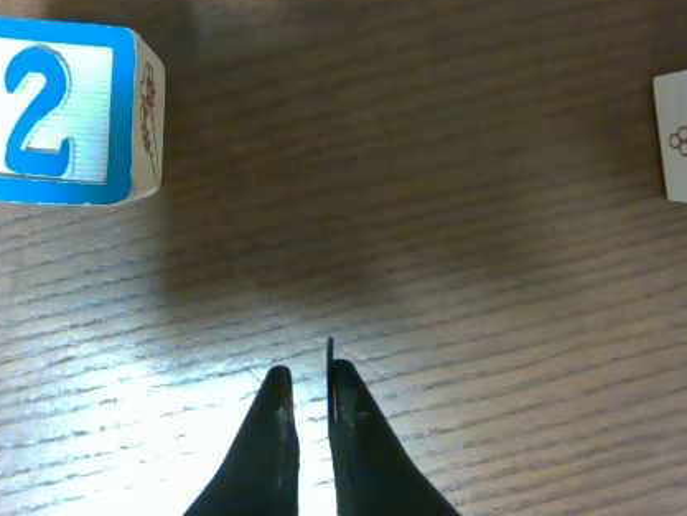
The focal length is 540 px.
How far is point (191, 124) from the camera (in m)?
0.119
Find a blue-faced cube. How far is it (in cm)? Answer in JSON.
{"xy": [58, 81], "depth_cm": 8.7}
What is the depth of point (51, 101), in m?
0.087
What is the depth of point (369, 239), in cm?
12.4
